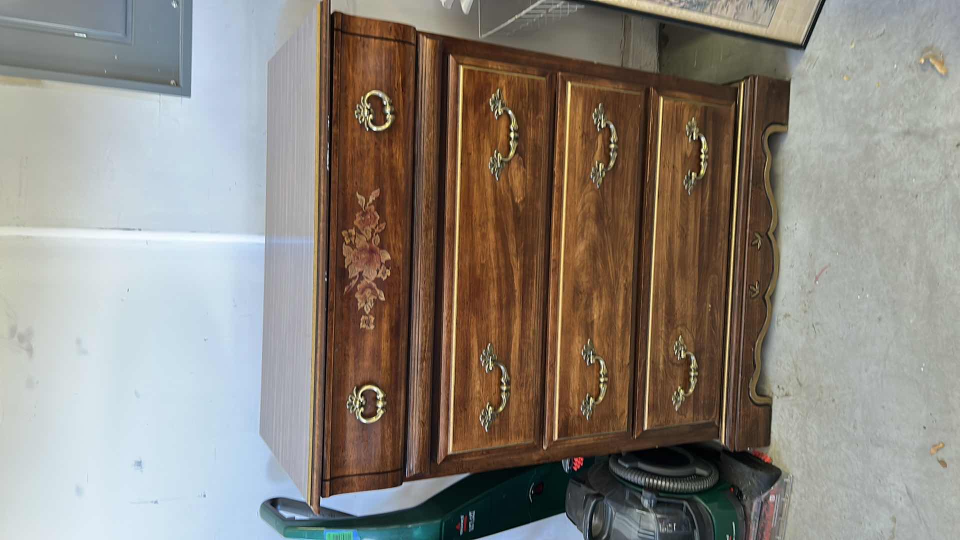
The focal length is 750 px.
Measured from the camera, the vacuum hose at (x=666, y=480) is 1.51 metres away.
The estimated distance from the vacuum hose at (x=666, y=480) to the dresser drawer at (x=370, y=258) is 0.77 metres.
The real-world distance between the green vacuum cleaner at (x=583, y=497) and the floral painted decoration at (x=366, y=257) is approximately 0.73 metres.
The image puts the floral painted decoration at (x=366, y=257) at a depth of 1.23 metres.
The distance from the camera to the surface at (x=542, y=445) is 1.39 metres.
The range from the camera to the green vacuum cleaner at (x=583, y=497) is 1.57 metres.
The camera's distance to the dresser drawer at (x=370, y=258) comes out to 1.23 metres.
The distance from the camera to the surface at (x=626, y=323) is 1.46 metres.
